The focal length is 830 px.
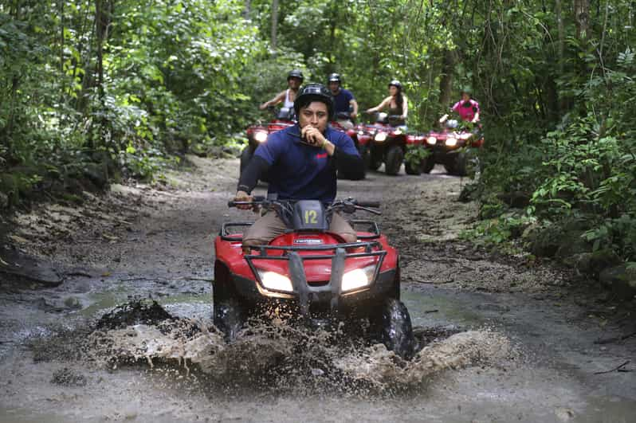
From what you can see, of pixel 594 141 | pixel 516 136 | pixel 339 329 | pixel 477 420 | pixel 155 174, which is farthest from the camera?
pixel 155 174

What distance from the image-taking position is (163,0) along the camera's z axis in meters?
17.1

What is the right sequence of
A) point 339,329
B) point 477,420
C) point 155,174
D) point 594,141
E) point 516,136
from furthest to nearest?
point 155,174
point 516,136
point 594,141
point 339,329
point 477,420

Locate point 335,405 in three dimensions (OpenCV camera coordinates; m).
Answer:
(0.08, 0.94, 4.04)

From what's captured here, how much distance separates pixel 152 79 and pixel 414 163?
728cm

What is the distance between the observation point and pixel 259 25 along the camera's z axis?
32.7m

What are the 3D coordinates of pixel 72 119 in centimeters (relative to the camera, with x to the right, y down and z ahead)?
(-357, -133, 1205)

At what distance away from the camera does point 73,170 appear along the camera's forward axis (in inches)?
440

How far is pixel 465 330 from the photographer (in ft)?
18.4

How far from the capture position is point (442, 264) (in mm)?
8047

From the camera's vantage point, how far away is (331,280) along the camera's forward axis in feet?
14.3

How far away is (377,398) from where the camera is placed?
13.7 ft

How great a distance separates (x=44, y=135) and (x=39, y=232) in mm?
2358

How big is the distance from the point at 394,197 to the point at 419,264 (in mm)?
6123

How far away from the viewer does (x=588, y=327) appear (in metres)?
5.69

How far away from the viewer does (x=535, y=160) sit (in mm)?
7879

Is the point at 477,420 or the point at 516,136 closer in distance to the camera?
the point at 477,420

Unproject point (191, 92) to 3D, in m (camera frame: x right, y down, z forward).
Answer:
(-2.90, -2.72, 19.00)

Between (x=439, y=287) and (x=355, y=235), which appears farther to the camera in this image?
(x=439, y=287)

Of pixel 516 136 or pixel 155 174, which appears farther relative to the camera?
pixel 155 174

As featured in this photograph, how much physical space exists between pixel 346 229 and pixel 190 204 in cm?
802

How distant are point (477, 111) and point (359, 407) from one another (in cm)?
634

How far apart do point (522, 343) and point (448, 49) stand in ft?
16.2
